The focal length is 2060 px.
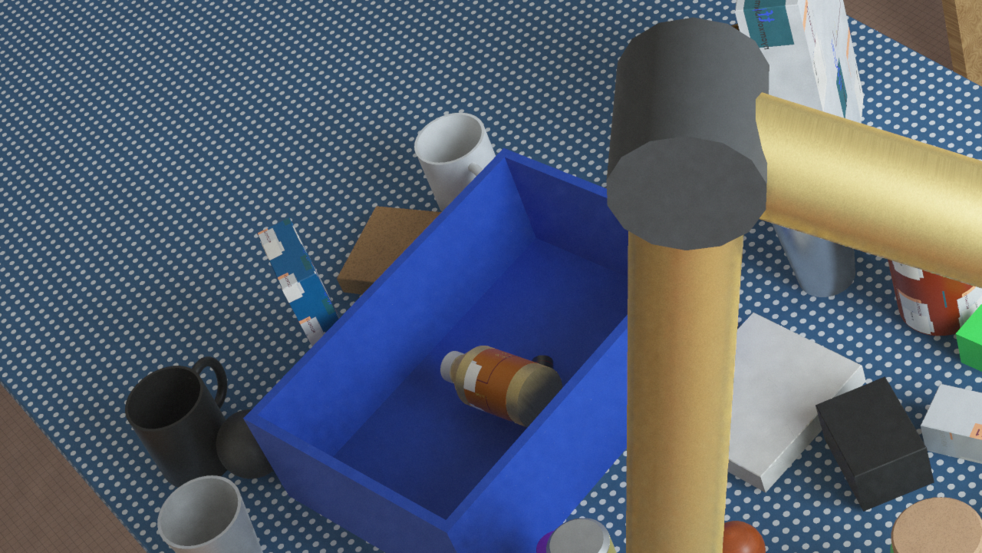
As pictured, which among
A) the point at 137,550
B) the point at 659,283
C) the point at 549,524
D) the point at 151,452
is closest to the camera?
the point at 659,283

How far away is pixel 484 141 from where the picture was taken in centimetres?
211.2

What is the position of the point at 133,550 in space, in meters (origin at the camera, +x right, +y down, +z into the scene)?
(-0.557, 0.426, 3.217)

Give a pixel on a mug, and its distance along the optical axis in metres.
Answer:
(189, 435), 1.960 metres

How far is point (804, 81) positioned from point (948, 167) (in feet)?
2.483

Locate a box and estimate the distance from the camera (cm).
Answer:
(874, 444), 175.0 cm

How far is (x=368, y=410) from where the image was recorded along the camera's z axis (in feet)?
6.553

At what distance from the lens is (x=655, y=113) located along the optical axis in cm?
108.6

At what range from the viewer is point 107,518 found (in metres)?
3.279

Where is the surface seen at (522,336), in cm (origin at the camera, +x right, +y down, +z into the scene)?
(3.1, 5.9, 201.6)

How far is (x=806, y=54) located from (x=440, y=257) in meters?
0.413

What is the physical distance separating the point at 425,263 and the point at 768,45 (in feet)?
1.302

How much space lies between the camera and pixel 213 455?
6.531ft

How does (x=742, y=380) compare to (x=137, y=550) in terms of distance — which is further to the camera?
(x=137, y=550)

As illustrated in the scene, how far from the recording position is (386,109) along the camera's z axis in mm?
2315

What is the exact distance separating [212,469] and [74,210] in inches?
19.15

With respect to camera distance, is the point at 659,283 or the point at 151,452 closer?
the point at 659,283

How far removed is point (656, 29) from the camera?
1.133 m

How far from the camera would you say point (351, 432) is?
6.527 feet
